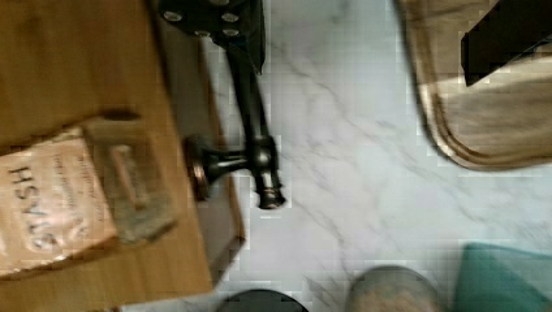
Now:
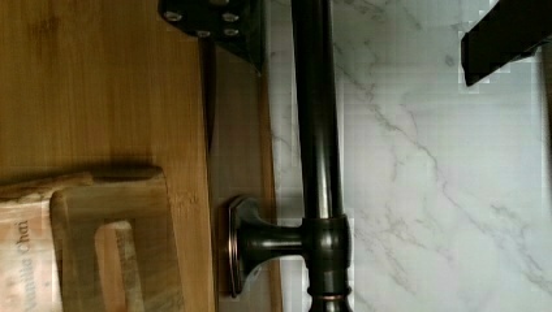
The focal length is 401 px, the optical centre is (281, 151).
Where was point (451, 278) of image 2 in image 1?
[357, 178]
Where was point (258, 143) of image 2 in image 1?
[204, 98]
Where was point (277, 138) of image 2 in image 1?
[217, 93]
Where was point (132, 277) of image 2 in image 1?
[136, 180]
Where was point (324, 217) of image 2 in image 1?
[257, 137]
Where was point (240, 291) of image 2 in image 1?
[208, 197]
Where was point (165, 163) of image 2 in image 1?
[140, 111]
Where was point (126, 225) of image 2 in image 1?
[126, 148]
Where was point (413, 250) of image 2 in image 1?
[328, 162]
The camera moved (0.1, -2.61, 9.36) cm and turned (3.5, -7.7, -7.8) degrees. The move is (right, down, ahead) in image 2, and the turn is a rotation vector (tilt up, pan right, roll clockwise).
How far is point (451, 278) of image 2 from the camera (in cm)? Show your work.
Same point in image 1: (357, 178)
Lens distortion: small
Without the rotation = (357, 178) rotated by (-3.5, 7.7, 7.8) degrees = (409, 218)
Shift in y = 218 − 278 = -60 px
Pixels from centre = 218 − 151 = 67 px
Depth = (focal length × move down − pixels from centre × move ahead) / shift = (401 × (-2.61) − 67 × 9.36) / (-60) = (-1046.61 − 627.12) / (-60) = -1673.73 / (-60) = 27.9 cm
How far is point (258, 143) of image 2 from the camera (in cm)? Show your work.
Same point in image 1: (204, 98)
Lens distortion: small
Without the rotation = (204, 98) rotated by (-3.5, 7.7, 7.8) degrees = (265, 117)
Shift in y = 117 − 143 = -26 px
Pixels from centre = 117 − 151 = -34 px
Depth = (focal length × move down − pixels from centre × move ahead) / shift = (401 × (-2.61) − (-34) × 9.36) / (-26) = (-1046.61 − (-318.24)) / (-26) = -728.37 / (-26) = 28.0 cm
